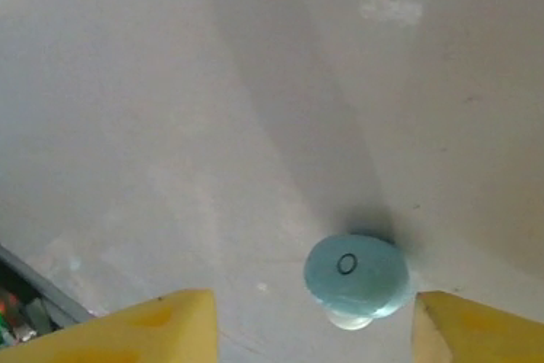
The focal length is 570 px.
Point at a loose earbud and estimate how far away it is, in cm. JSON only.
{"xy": [355, 277], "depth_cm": 10.6}
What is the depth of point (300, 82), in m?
0.103
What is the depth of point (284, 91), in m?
0.106
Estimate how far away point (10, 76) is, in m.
0.179
